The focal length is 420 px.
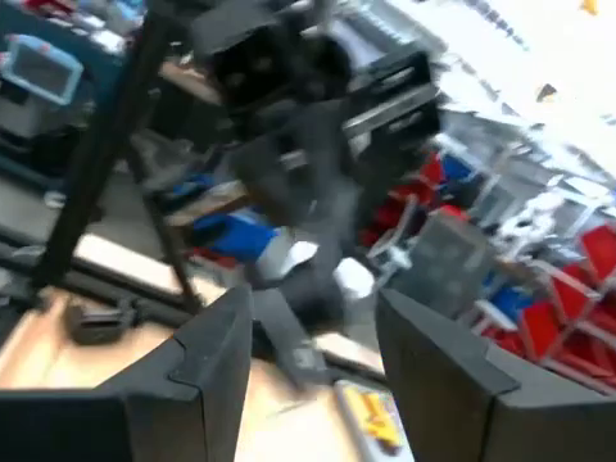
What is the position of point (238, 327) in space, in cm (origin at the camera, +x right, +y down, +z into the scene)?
(-1.4, 1.9, 8.2)

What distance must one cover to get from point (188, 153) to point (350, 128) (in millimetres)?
3120

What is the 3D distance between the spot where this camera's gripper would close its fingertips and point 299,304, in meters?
0.04

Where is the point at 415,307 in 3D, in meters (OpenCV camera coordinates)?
(0.023, 0.016, 0.090)

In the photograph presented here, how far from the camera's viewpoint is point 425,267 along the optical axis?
2.65m

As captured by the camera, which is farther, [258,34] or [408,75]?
[408,75]

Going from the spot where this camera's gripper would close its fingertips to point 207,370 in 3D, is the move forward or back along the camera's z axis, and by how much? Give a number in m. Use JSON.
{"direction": "back", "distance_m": 0.048}

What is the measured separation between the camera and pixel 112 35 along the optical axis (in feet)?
6.61

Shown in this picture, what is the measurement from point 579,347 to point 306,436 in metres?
3.18

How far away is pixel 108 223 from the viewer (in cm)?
231.5

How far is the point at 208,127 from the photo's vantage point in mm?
3238

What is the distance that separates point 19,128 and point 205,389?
2616 mm

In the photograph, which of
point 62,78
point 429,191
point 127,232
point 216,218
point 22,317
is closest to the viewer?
point 216,218

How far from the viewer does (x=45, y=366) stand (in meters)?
0.42

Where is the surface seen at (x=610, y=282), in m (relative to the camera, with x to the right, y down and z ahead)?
(1.907, 0.330, 2.757)

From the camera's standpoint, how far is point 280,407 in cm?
58.1

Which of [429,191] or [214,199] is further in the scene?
[429,191]

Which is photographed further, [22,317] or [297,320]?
[22,317]

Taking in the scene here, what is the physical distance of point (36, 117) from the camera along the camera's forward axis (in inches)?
82.48

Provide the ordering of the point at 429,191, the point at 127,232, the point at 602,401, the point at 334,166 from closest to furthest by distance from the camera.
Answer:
the point at 602,401, the point at 334,166, the point at 127,232, the point at 429,191

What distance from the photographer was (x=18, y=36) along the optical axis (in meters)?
1.78

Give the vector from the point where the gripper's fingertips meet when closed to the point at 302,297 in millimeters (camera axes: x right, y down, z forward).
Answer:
(-5, 5, 42)

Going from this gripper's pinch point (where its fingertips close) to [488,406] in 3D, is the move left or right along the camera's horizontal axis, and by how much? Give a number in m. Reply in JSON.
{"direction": "right", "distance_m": 0.023}

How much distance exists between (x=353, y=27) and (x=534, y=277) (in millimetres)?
3161

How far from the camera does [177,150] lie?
3.11 metres

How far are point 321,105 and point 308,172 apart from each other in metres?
0.04

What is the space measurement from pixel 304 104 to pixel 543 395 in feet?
0.66
